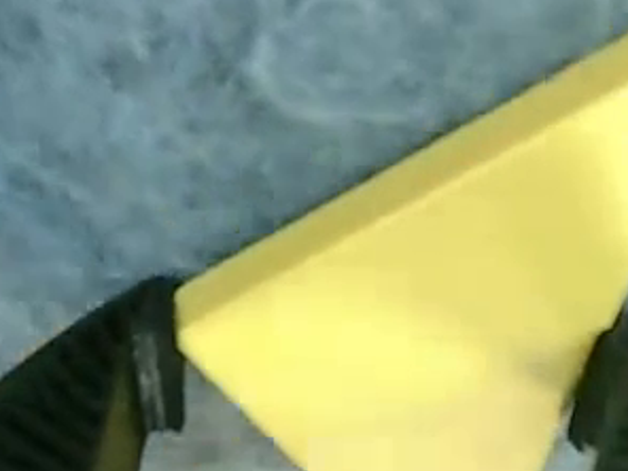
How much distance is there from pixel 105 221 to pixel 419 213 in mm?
38

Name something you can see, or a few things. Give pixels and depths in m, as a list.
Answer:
- yellow triangle [465,323]: 0.110 m

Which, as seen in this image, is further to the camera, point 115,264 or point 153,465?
point 153,465

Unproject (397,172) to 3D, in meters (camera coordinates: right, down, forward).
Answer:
(0.009, -0.007, 0.103)

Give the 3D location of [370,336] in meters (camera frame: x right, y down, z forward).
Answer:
(0.006, 0.011, 0.109)

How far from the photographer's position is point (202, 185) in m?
0.110

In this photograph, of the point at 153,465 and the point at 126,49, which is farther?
the point at 153,465

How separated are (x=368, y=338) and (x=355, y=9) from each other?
3.7 centimetres

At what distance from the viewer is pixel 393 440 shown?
0.393 feet

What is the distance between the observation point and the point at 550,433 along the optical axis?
0.401 ft

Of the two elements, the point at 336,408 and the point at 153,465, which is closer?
the point at 336,408

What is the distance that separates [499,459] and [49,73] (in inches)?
2.83

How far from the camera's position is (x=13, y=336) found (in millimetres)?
123

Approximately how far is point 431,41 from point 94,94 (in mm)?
37

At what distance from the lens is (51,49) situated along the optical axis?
0.099 m

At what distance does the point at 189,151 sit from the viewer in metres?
0.107

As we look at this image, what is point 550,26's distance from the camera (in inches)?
3.84

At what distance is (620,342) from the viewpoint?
11.0 cm
